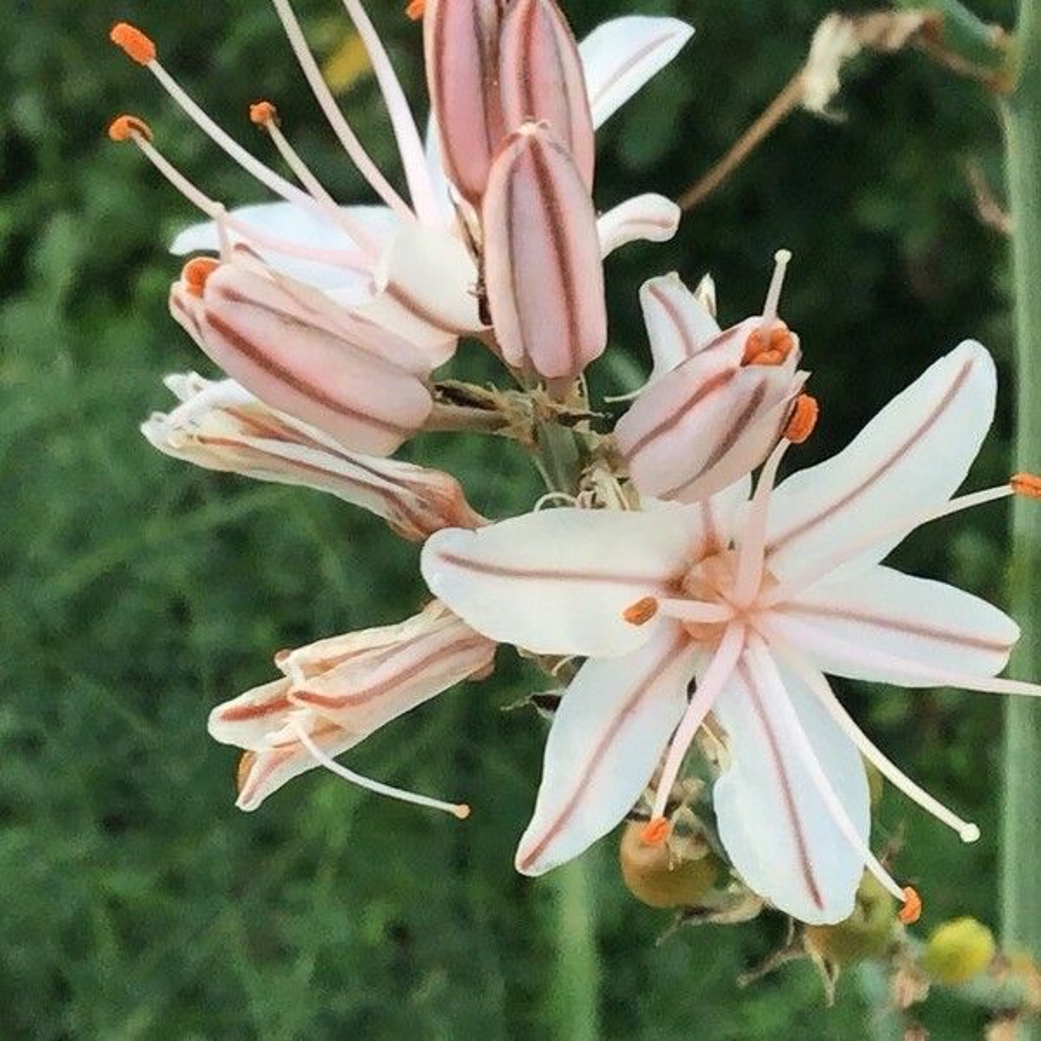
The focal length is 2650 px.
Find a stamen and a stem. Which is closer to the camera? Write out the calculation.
Stamen: at (877, 538), depth ~ 14.3 cm
Stem: at (576, 955), depth ~ 22.0 cm
Comparison: 14.3 < 22.0
Closer: stamen
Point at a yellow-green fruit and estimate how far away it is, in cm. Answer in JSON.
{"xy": [663, 871], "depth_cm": 15.1}
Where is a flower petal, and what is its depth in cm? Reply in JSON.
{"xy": [790, 795], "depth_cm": 14.1}
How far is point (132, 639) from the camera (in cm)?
24.4
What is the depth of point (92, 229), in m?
0.291
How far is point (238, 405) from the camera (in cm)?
14.2
